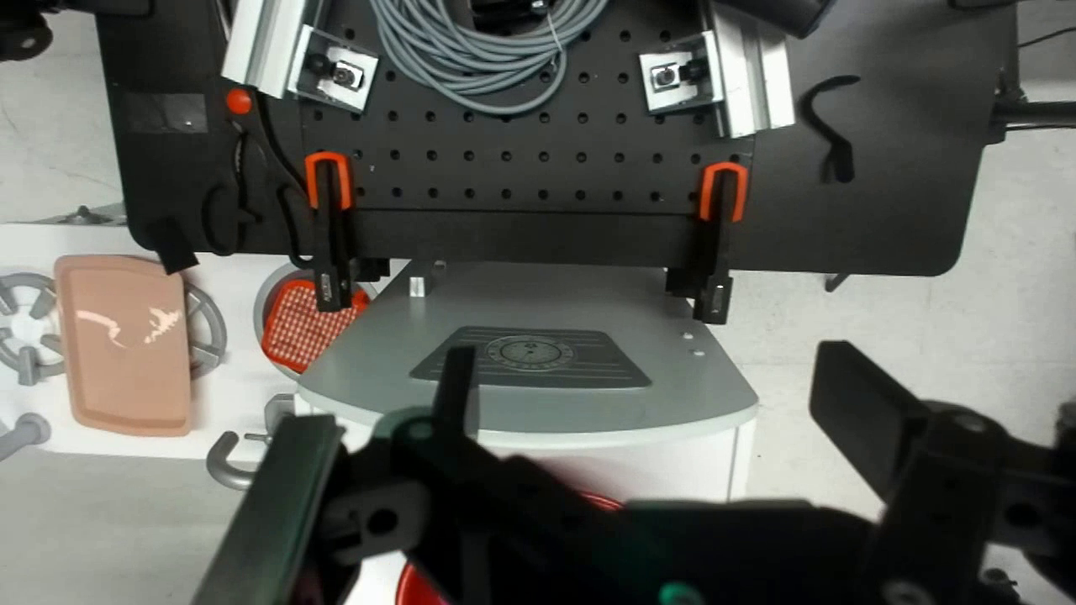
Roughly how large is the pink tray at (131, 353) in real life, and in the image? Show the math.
Actual size ≈ 22.1 cm
Edges: (116, 255), (134, 434)
Size in pixels = √((134 - 116)² + (434 - 255)²) = 180 px
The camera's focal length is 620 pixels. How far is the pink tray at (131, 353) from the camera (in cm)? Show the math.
Depth = focal length × actual size / size in pixels = 620 × 22.1 / 180 = 76.1 cm
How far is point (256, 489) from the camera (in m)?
0.097
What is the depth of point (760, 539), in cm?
8.9
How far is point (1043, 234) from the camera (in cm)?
112.8
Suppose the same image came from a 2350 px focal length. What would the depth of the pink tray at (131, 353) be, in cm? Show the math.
Depth = focal length × actual size / size in pixels = 2350 × 22.1 / 180 = 288.5 cm
